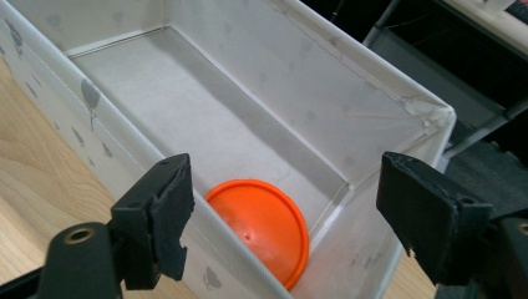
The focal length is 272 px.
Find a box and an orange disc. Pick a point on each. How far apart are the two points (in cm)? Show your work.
Box: at (188, 101), depth ≈ 43.2 cm
Orange disc: at (265, 227), depth ≈ 31.7 cm
Gap across the image ≈ 20.7 cm
Depth gap = 43.2 − 31.7 = 11.5 cm
Straight-line distance = √(gap across the image² + depth gap²) = √(20.7² + 11.5²) = 23.7 cm
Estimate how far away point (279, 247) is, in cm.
30.6
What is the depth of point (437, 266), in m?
0.071
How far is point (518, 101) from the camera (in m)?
1.255
